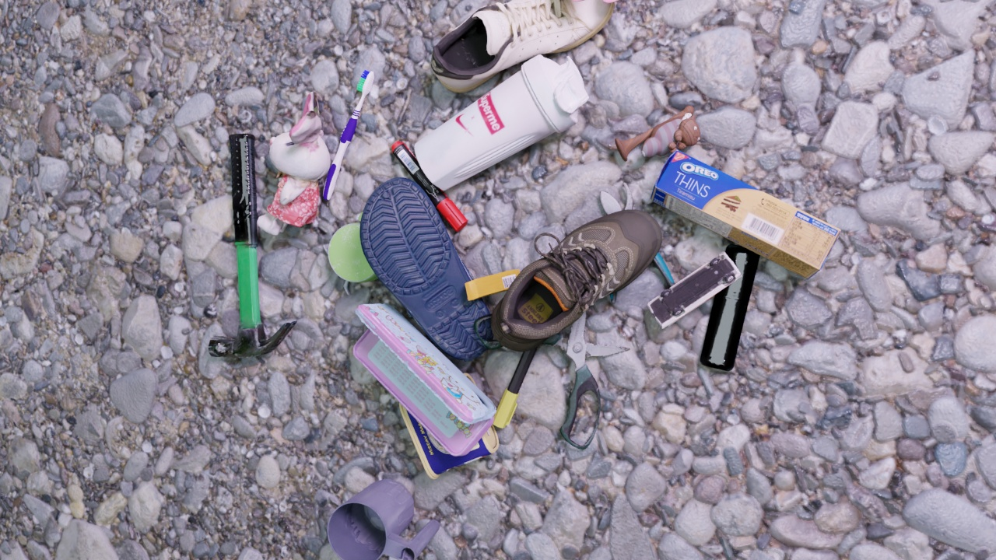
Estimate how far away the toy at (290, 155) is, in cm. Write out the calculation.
Edges: (310, 92), (292, 225)
Physical size parallel to the image plane ≈ 18.0 cm
Apparent size = √((310 − 292)² + (225 − 92)²) = 134 px
Focal length ≈ 710 px
Distance from the camera = focal length × physical size / apparent size = 710 × 18.0 / 134 = 95.4 cm
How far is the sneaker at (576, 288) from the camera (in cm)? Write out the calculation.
Edges: (492, 333), (654, 218)
Physical size parallel to the image plane ≈ 22.8 cm
Apparent size = √((654 − 492)² + (333 − 218)²) = 199 px
Distance from the camera = focal length × physical size / apparent size = 710 × 22.8 / 199 = 81.3 cm
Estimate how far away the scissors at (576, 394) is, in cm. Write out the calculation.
Edges: (494, 426), (629, 348)
Physical size parallel to the image plane ≈ 19.7 cm
Apparent size = √((629 − 494)² + (426 − 348)²) = 156 px
Distance from the camera = focal length × physical size / apparent size = 710 × 19.7 / 156 = 89.7 cm
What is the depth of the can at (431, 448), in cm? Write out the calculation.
Edges: (411, 439), (498, 439)
Physical size parallel to the image plane ≈ 11.5 cm
Apparent size = 498 − 411 = 87 px
Distance from the camera = focal length × physical size / apparent size = 710 × 11.5 / 87 = 93.9 cm
